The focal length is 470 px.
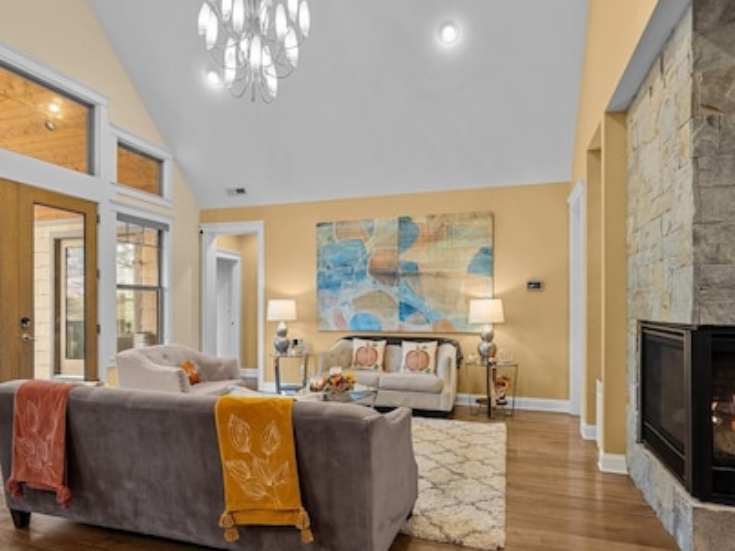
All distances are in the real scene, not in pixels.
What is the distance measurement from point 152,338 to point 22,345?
1.88m

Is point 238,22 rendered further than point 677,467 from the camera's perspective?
Yes

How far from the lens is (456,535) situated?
237 centimetres

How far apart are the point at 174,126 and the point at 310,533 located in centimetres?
581

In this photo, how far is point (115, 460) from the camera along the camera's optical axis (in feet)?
7.27

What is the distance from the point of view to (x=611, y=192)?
3.48m

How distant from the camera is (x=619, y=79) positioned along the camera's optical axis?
120 inches

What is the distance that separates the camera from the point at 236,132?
607cm

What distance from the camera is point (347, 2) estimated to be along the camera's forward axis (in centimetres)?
471

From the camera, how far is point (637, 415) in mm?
3098

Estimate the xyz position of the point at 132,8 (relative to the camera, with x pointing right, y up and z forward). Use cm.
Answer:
(-256, 288, 521)

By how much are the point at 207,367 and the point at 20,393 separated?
2671 millimetres

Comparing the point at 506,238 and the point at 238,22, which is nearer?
the point at 238,22

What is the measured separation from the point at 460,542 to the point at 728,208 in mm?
2040

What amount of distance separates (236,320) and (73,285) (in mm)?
3226

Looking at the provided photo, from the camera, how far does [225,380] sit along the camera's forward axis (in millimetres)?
5058

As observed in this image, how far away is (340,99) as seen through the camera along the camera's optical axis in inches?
216

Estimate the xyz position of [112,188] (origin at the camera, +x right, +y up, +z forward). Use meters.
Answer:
(-3.02, 1.00, 5.51)

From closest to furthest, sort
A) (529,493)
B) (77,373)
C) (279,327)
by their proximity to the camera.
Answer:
(529,493)
(77,373)
(279,327)

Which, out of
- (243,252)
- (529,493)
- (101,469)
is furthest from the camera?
(243,252)

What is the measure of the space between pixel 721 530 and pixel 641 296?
1419 mm

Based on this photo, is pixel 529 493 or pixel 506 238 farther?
pixel 506 238

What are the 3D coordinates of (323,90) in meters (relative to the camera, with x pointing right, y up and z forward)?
(-0.51, 2.08, 5.43)
